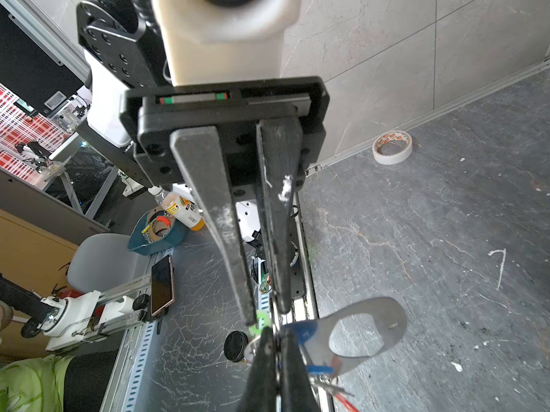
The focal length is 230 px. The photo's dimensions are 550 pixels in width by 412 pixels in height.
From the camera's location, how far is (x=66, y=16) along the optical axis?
0.479 m

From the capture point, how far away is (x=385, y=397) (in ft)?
1.135

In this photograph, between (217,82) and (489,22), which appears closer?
(217,82)

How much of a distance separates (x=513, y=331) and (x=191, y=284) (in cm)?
67.2

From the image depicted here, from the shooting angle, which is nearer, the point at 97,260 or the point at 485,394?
the point at 485,394

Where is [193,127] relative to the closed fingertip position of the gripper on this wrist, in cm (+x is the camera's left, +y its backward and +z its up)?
(3.5, -0.3, 8.1)

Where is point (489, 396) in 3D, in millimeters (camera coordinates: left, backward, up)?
(-284, -298, -235)

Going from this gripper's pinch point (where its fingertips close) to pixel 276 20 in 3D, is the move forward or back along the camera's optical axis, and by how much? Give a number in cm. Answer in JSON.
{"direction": "back", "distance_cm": 3.4}

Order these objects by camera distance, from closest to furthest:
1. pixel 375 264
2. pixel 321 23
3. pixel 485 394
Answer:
pixel 485 394, pixel 375 264, pixel 321 23

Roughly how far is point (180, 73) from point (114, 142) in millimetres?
305

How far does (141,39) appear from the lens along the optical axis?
165 millimetres

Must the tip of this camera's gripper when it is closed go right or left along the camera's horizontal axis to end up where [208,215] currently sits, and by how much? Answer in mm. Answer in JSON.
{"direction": "left", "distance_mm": 28}

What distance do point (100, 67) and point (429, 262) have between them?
528mm

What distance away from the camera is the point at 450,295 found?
374 millimetres

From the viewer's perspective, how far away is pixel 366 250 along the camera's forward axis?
484 mm

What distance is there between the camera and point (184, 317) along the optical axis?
61.2 centimetres

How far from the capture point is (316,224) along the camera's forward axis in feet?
1.904

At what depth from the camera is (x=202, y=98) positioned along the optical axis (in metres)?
0.103

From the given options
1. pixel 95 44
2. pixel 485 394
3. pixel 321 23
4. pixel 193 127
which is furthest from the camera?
pixel 321 23

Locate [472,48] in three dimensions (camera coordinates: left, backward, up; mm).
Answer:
(-486, -559, 364)

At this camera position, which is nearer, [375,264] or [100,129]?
[100,129]

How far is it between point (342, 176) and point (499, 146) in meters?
0.327

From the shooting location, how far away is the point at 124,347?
2.146 ft

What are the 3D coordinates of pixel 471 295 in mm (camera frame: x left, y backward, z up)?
(-314, -363, -134)

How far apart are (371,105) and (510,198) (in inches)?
14.92

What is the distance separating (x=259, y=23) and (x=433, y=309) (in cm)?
46.1

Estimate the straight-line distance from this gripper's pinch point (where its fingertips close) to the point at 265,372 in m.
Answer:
0.026
